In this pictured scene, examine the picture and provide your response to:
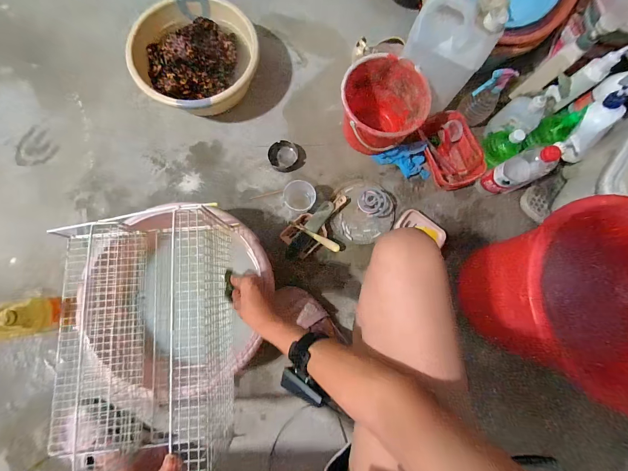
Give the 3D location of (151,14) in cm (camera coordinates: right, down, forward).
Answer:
(-40.2, -54.9, 68.6)

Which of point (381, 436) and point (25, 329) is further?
point (25, 329)

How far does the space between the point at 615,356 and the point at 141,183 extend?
3.462 ft

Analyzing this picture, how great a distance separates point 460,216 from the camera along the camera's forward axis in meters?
0.773

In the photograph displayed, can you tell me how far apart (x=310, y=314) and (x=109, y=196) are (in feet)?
1.922

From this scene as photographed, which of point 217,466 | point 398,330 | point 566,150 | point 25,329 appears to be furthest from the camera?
point 566,150

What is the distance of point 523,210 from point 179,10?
106.4 centimetres

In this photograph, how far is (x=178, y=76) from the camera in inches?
27.25

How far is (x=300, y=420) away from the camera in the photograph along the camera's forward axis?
0.661 metres

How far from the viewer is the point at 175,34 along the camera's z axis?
72.7 centimetres

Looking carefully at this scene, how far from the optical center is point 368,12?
2.636ft

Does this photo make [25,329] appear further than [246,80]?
No

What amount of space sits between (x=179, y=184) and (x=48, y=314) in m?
0.379

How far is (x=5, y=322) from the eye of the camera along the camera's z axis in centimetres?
46.5

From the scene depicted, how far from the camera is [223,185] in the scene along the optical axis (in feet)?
2.367

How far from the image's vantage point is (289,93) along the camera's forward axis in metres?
0.787

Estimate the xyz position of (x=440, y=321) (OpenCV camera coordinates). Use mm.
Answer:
(138, 94, 302)

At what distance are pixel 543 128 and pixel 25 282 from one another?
140.6cm

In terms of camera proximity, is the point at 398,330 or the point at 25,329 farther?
the point at 25,329

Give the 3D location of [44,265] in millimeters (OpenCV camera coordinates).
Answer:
(-674, 75, 691)

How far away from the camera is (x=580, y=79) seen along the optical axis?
709mm

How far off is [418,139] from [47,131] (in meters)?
0.977

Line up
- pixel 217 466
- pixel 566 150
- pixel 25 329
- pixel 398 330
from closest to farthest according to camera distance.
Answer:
pixel 398 330
pixel 25 329
pixel 217 466
pixel 566 150
